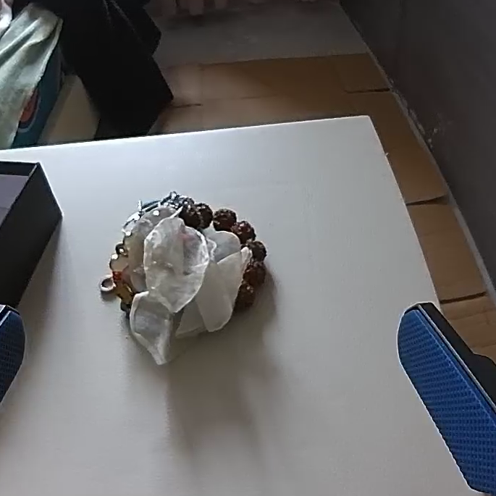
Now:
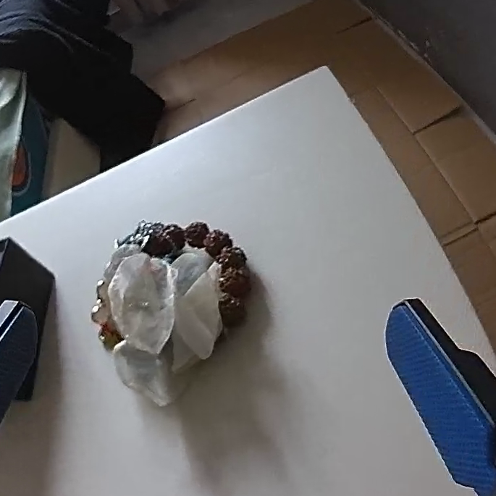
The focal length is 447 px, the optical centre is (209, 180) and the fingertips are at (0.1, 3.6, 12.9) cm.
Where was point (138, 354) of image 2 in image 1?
[156, 308]
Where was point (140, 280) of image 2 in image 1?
[171, 242]
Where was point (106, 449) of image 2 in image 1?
[83, 394]
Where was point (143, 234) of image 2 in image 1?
[173, 204]
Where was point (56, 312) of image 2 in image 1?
[56, 252]
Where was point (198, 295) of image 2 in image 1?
[226, 271]
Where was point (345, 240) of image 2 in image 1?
[354, 264]
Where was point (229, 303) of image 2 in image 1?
[245, 288]
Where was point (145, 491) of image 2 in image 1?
[117, 444]
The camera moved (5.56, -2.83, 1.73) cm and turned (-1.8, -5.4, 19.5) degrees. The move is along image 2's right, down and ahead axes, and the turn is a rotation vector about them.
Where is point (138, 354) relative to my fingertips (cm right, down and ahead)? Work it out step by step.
Match in image 1: (156, 308)
Lens distortion: large, but it has little effect on this depth
With the camera's turn undone = (156, 308) rotated by (1.8, 5.4, -19.5) degrees = (241, 296)
Shift in x = 241 - 138 = 103 px
Pixels from centre = 241 - 209 = 32 px
Depth = (focal length * move right - pixels from centre * move ahead) / shift = (447 * 5.56 - 32 * 1.73) / 103 = (2485.32 - 55.36) / 103 = 2429.96 / 103 = 23.6 cm
Right of the camera ~ -4.0 cm
Down from the camera ~ 9.7 cm
Offset = (right, down, depth) - fingertips = (-4.0, 9.7, 23.6) - (0.1, 3.6, 12.9) = (-4.1, 6.1, 10.7) cm
Is that point where the fingertips would close? no
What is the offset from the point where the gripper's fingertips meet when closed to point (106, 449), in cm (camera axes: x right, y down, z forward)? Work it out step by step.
Match in image 1: (83, 394)
Lens distortion: too large to triangulate
Estimated depth ~ 23.7 cm
Right of the camera ~ -6.4 cm
Down from the camera ~ 16.7 cm
Offset = (right, down, depth) - fingertips = (-6.4, 16.7, 23.7) - (0.1, 3.6, 12.9) = (-6.5, 13.1, 10.8) cm
Is that point where the fingertips would close? no
